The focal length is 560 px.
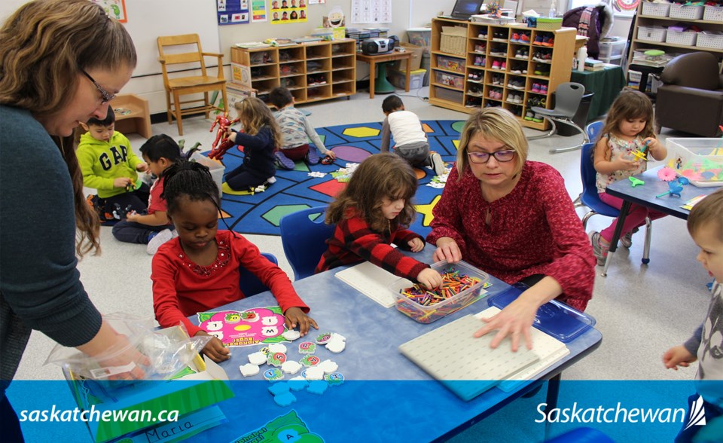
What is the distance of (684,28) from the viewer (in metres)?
6.43

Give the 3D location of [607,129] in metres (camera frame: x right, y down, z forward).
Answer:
(1.42, -0.53, 3.20)

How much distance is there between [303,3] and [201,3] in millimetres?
1340

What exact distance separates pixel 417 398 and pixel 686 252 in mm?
2898

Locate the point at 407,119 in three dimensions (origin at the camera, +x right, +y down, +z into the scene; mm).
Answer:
(392, -864, 4707)

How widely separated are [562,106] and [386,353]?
4733 mm

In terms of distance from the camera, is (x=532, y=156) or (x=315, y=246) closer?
(x=315, y=246)

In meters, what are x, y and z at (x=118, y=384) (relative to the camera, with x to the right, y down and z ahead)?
(-0.48, 0.32, 1.11)

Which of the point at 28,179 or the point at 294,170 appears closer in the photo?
the point at 28,179

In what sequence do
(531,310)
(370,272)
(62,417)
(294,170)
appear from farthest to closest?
(294,170), (62,417), (370,272), (531,310)

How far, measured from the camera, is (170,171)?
1.88 m

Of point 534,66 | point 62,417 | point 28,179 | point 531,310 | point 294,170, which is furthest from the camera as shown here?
point 534,66

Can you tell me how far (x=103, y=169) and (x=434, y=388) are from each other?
3007 mm

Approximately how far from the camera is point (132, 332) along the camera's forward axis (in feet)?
3.93

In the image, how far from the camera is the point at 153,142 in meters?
3.43

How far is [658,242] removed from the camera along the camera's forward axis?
3574mm

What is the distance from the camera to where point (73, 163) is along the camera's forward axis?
1.18 metres

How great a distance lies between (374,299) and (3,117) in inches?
41.2

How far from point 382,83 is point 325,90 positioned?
0.92 m

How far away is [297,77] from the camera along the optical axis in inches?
271

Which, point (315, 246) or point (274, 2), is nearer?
point (315, 246)

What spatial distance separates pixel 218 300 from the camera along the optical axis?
72.4 inches

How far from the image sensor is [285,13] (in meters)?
6.79
